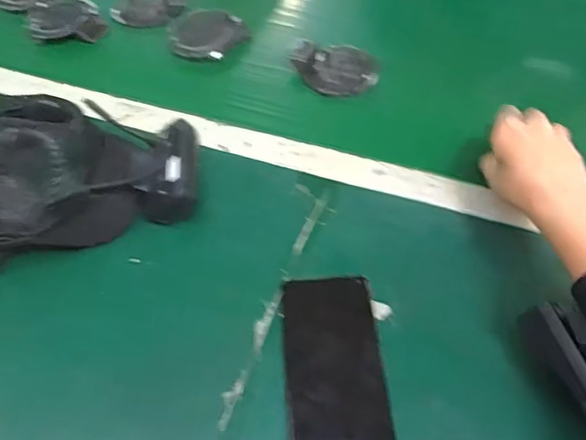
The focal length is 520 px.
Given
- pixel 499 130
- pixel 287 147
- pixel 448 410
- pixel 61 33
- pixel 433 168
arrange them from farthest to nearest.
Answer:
pixel 433 168, pixel 61 33, pixel 287 147, pixel 499 130, pixel 448 410

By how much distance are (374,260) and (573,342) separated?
16.9 centimetres

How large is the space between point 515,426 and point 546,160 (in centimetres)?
20.3

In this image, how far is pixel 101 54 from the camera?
69.3cm

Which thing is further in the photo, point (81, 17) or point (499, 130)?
point (81, 17)

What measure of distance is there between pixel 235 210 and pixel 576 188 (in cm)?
28.9

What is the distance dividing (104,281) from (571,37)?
920 millimetres

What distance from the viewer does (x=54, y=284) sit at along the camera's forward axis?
0.449 m

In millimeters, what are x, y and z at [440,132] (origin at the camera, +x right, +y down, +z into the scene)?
(334, -197, 1204)

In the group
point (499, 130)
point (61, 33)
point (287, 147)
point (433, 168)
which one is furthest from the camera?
point (433, 168)

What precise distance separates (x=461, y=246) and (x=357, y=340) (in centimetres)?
14.1

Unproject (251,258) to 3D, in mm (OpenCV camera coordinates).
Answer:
(-38, 35, 477)

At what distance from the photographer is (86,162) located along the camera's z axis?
460 mm

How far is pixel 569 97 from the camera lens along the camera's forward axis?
1007 mm

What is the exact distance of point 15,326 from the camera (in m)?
0.427

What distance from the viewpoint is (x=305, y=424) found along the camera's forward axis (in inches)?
14.36

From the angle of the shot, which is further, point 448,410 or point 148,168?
point 148,168

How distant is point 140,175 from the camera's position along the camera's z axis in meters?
0.477

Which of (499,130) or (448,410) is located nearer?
(448,410)

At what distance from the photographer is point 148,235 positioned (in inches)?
18.94

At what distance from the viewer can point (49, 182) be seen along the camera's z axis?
0.432 m

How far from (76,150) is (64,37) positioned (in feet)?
0.968

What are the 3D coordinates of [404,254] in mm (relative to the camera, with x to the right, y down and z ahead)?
(100, 31, 471)
